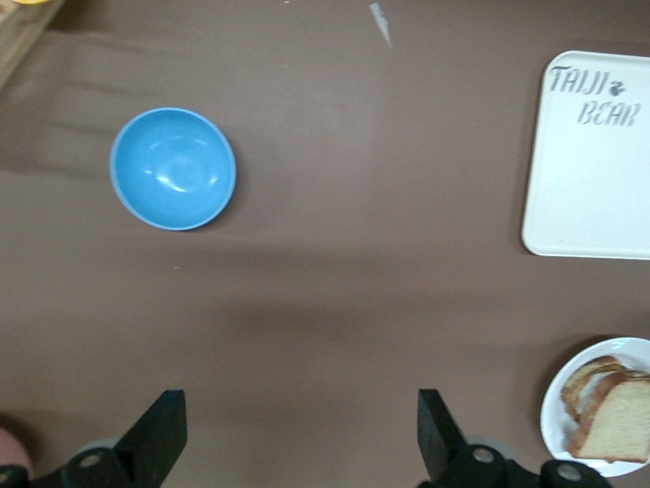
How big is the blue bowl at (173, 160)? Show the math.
True size ≈ 13.6 cm
Edges: (111, 169), (235, 169)
Apparent size = 235 - 111 = 124 px
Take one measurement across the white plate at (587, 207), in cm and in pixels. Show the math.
True size ≈ 26.9 cm
Edges: (585, 257), (593, 52)
Apparent size = √((593 - 585)² + (257 - 52)²) = 205 px
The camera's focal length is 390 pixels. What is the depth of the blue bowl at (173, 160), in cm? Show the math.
Distance = focal length × true size / apparent size = 390 × 13.6 / 124 = 42.8 cm
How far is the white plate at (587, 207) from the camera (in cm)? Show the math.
Distance = focal length × true size / apparent size = 390 × 26.9 / 205 = 51.2 cm
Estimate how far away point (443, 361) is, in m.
0.562
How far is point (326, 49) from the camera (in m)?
0.477
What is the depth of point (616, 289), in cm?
56.7
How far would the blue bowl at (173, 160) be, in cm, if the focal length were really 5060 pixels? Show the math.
Distance = focal length × true size / apparent size = 5060 × 13.6 / 124 = 555.0 cm
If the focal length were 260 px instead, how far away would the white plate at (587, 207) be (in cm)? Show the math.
Distance = focal length × true size / apparent size = 260 × 26.9 / 205 = 34.1 cm
